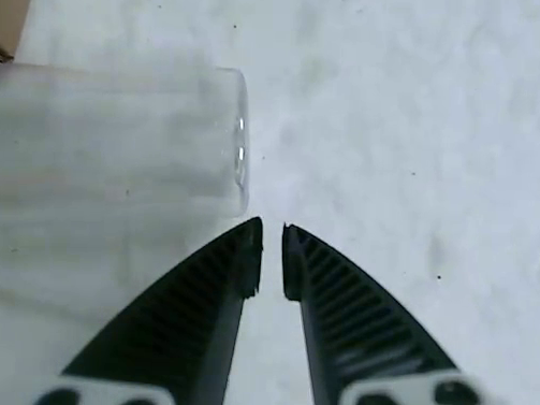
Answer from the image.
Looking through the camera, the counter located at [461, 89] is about 0.181 m away.
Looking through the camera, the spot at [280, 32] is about 0.173 m away.
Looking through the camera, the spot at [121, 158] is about 0.160 m away.
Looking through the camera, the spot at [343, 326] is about 0.098 m away.
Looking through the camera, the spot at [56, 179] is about 0.156 m away.
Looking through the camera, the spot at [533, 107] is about 0.185 m away.
